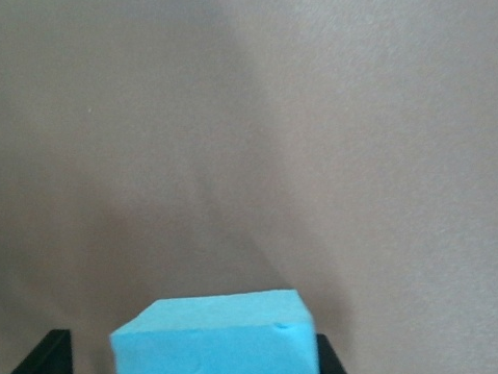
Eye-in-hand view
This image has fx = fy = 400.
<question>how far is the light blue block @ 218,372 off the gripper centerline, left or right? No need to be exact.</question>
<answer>0.01 m to the right, more or less.</answer>
